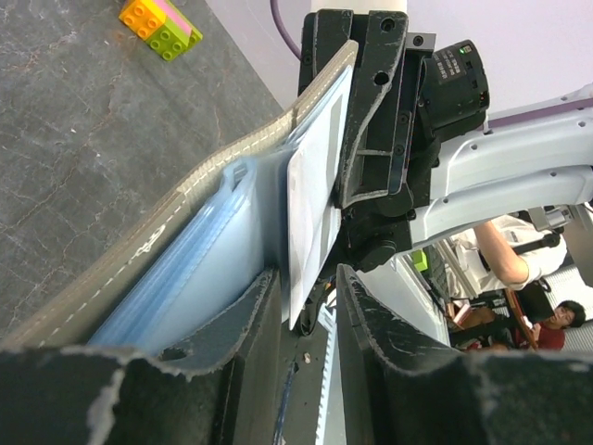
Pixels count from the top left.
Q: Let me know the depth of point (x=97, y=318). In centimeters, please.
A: 8.3
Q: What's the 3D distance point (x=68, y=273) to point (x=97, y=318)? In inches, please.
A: 8.1
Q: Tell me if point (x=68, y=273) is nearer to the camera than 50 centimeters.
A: yep
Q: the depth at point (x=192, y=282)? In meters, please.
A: 0.094
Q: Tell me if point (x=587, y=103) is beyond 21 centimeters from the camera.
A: yep
